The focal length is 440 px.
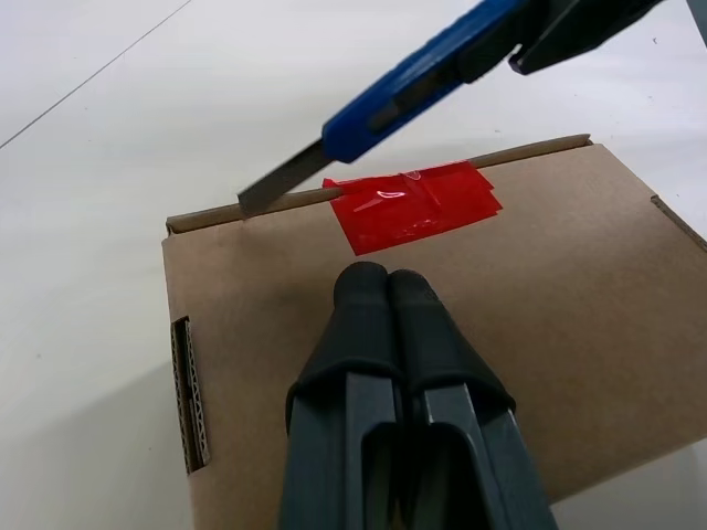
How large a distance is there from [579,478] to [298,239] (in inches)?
3.56

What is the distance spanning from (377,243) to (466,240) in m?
0.027

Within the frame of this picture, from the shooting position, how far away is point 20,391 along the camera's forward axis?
15.5 cm

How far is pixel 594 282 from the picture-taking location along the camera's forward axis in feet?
0.399

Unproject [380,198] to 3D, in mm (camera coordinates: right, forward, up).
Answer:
(9, 142, 22)

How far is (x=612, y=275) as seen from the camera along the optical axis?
0.123 m

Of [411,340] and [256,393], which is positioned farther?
[256,393]

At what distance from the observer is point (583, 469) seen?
0.296ft

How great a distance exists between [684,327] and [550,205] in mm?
51

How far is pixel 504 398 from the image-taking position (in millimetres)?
64

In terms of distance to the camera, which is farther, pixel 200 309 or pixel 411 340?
pixel 200 309

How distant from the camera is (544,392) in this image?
0.100 meters

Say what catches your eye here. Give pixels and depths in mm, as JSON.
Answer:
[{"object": "red tape", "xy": [414, 204], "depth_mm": 140}]

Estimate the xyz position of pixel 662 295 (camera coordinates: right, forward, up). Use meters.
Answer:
(0.086, 0.119, -0.008)

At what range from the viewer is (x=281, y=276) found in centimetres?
11.8

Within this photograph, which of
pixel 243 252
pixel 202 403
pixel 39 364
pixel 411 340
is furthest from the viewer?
pixel 39 364

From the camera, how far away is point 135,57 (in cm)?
29.3
